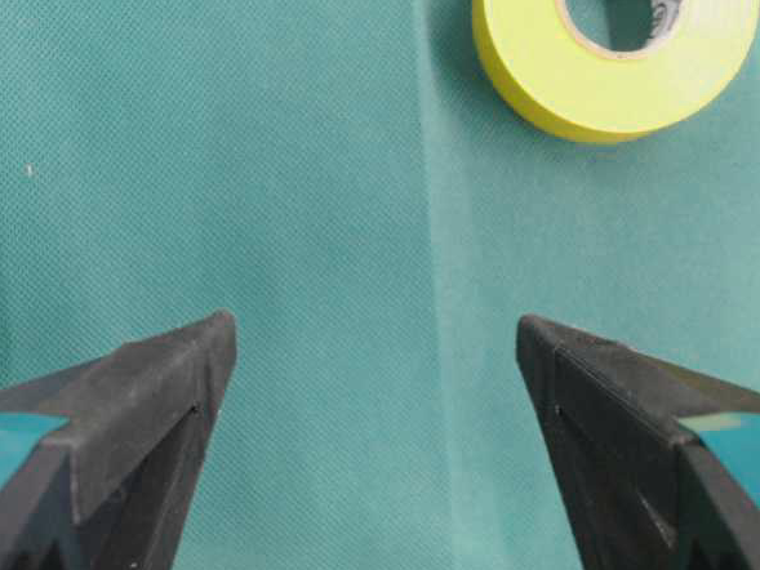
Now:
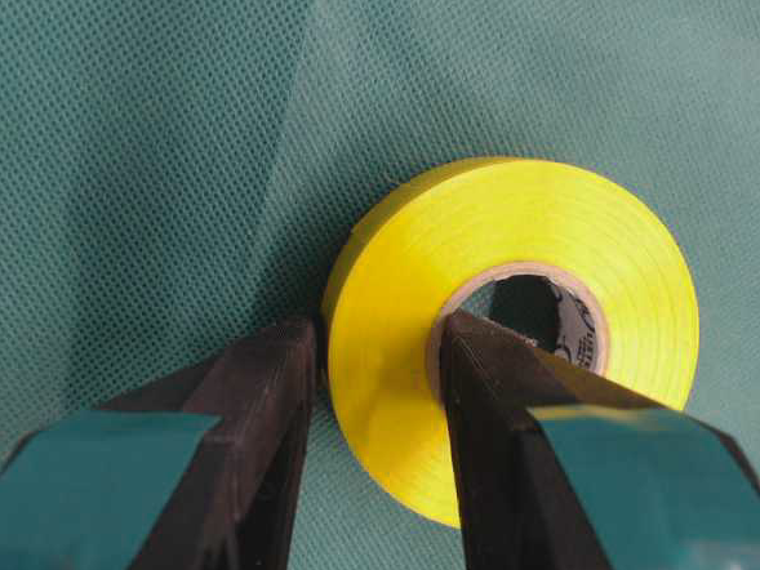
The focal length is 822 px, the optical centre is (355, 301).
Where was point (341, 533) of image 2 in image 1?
[546, 197]
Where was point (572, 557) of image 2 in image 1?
on the gripper
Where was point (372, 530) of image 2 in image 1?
[569, 190]
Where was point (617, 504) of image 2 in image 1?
on the gripper
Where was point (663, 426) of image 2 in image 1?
on the gripper
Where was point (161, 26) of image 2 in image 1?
out of view
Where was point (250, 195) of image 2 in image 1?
out of view
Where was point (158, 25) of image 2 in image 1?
out of view
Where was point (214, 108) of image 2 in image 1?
out of view
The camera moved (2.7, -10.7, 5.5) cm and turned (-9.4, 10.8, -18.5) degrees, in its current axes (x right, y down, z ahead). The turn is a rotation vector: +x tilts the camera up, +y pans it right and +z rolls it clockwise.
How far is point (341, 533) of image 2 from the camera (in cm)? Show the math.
Same point in image 1: (546, 197)
Lens distortion: small
With the camera's turn undone = (546, 197) rotated by (9.4, -10.8, 18.5) degrees = (438, 105)
Shift in y = 105 - 533 = -428 px
Pixels from centre = 105 - 301 = -196 px
Depth = (focal length * move down - pixels from centre * move ahead) / shift = (822 * (-10.7) - (-196) * 5.5) / (-428) = (-8795.4 - (-1078)) / (-428) = -7717.4 / (-428) = 18.0 cm
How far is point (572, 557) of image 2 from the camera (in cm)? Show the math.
Same point in image 1: it moves with the camera, so can't triangulate
Depth by eye ≈ 7.5 cm
